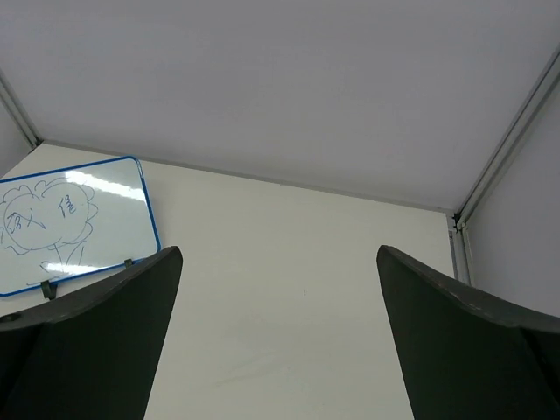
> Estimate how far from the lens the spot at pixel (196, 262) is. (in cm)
The spot at pixel (196, 262) sits about 70.7 cm away.
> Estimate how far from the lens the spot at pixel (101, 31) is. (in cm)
The spot at pixel (101, 31) sits about 71.6 cm away.
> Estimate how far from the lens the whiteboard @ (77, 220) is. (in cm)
The whiteboard @ (77, 220) sits about 65.6 cm away.
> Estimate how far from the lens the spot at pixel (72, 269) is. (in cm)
The spot at pixel (72, 269) sits about 64.9 cm away.
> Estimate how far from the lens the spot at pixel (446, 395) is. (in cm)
The spot at pixel (446, 395) sits about 8.9 cm away.
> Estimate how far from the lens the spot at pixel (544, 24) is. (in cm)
The spot at pixel (544, 24) sits about 56.8 cm away.
